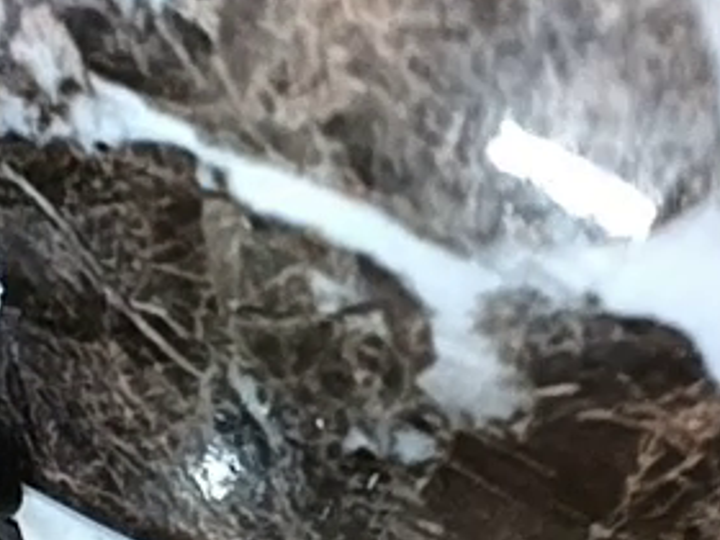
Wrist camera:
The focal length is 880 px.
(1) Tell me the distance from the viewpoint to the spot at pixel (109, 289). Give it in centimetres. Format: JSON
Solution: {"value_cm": 11.4}
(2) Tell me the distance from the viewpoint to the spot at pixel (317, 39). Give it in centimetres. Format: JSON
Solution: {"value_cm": 8.3}
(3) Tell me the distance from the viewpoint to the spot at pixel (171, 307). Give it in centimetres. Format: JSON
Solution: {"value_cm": 10.8}
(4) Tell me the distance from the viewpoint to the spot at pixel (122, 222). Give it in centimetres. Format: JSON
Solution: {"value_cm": 10.8}
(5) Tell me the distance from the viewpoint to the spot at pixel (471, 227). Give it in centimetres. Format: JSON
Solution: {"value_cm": 8.1}
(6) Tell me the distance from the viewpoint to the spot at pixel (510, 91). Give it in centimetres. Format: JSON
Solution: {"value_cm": 7.4}
